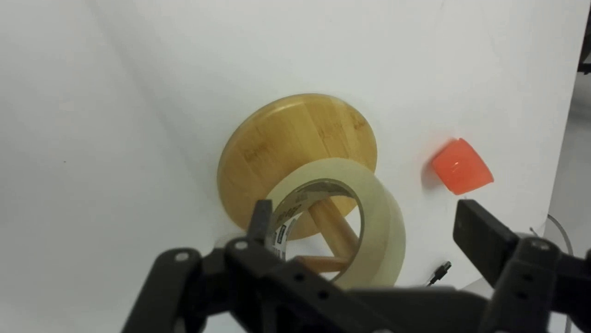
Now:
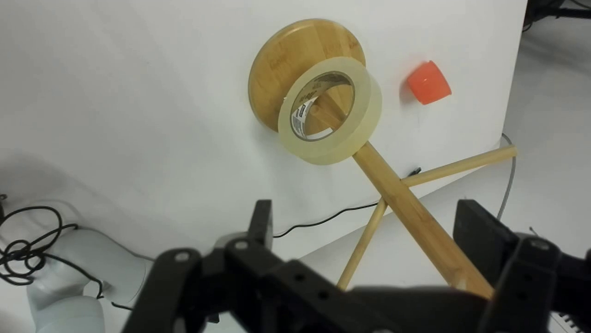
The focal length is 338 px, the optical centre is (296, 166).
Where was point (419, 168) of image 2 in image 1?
[448, 263]
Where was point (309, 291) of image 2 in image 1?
on the gripper
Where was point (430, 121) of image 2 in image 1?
hidden
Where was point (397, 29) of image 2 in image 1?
[416, 101]
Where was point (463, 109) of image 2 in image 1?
[501, 191]
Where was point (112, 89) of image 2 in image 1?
[14, 199]
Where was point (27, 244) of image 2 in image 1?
out of view
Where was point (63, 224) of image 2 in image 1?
out of view
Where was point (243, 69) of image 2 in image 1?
[208, 161]
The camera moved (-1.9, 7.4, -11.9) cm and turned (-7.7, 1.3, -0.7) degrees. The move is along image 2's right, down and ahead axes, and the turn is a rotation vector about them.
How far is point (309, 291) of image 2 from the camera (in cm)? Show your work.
In image 1: it moves with the camera, so can't triangulate
Depth ≈ 8.7 cm
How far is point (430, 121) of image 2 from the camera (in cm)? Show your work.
In image 1: hidden, so can't triangulate
Depth ≈ 58.6 cm
